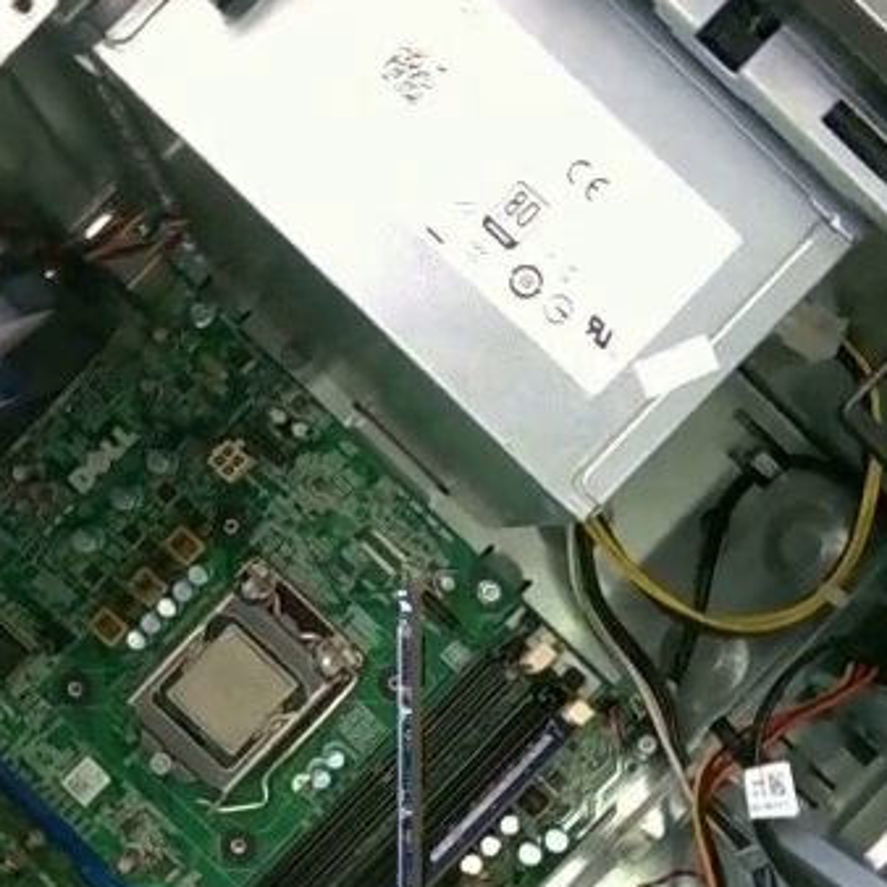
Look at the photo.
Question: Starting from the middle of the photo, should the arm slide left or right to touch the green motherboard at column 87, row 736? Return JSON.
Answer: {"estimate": "left"}

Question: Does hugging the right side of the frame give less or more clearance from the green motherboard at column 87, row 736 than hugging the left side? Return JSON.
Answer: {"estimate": "more"}

